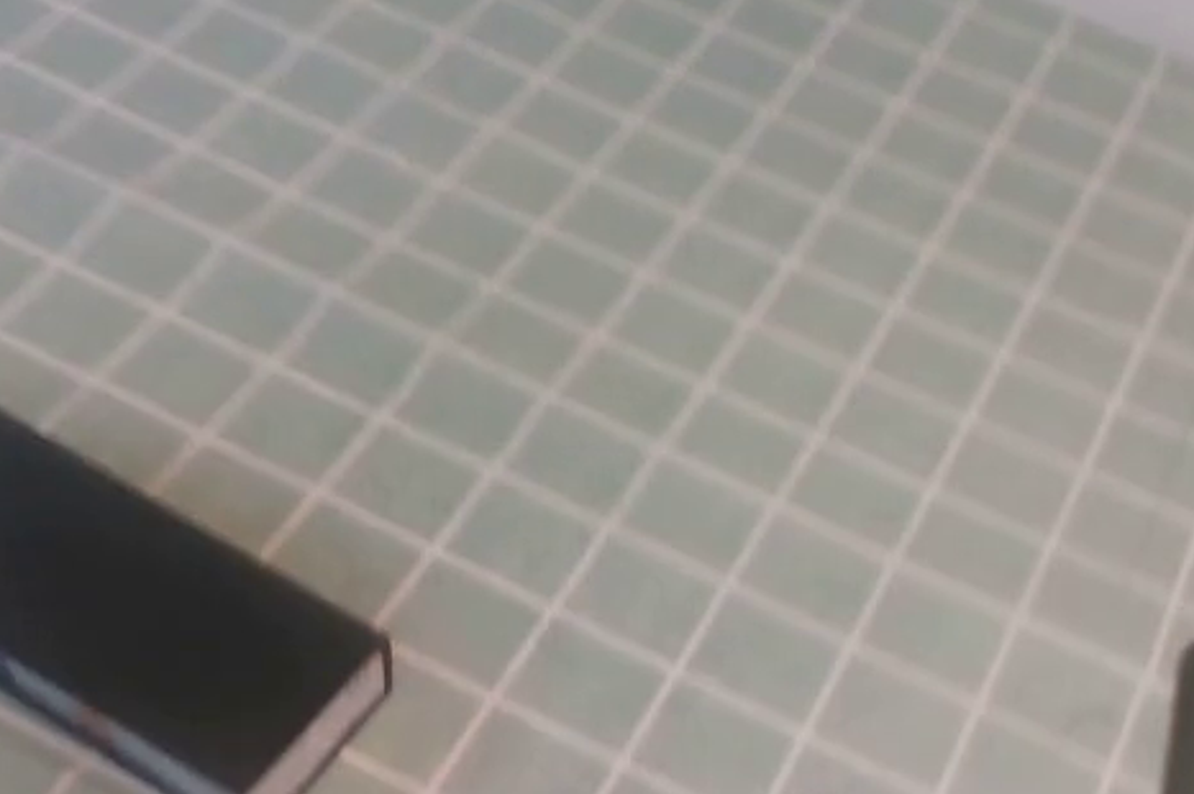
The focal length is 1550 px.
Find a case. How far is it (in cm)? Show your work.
Position in the image: (111, 600)
Endpoints: (43, 717), (168, 509)
Size in pixels = √((168 − 43)² + (717 − 509)²) = 243 px
True size ≈ 7.3 cm
Depth = focal length × true size ÷ size in pixels = 1550 × 7.3 ÷ 243 = 46.6 cm
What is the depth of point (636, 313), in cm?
62.6
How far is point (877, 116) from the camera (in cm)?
71.4
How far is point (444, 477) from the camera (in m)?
0.568
